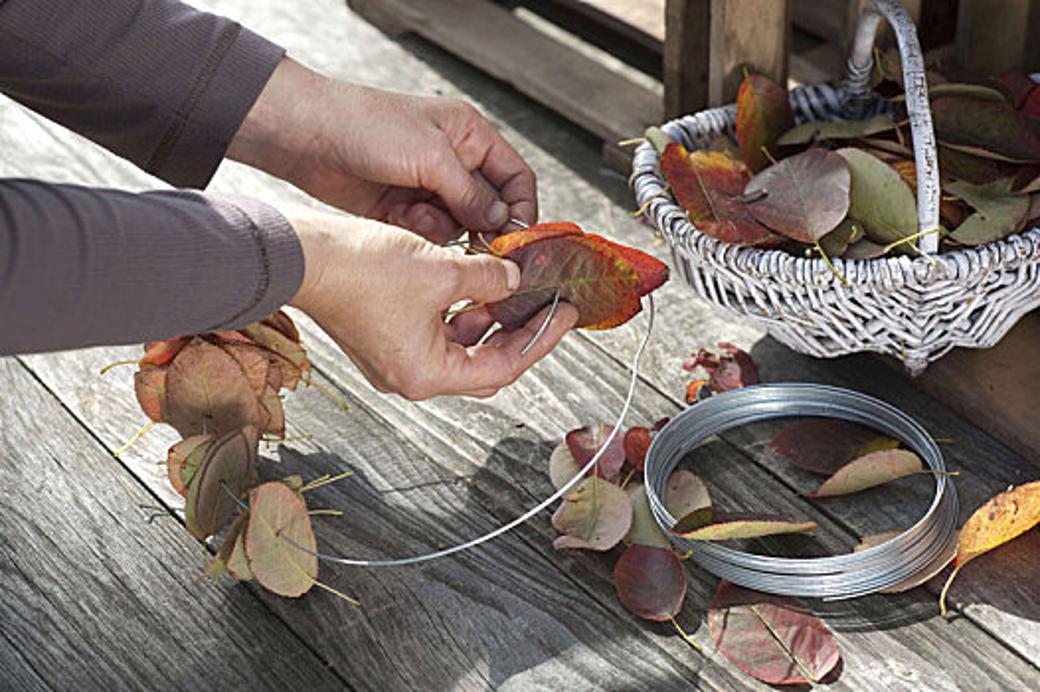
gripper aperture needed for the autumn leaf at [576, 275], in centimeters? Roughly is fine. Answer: About 5 centimeters.
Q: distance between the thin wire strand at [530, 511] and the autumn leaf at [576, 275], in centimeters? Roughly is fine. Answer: 13 centimeters
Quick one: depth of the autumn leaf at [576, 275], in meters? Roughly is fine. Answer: 1.07 meters or so.
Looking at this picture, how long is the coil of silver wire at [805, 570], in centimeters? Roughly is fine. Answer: Maybe 17 centimeters.
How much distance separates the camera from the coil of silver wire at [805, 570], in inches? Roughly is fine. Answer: Maybe 41 inches.
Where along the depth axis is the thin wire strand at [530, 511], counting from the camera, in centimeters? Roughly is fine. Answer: Around 110 centimeters.
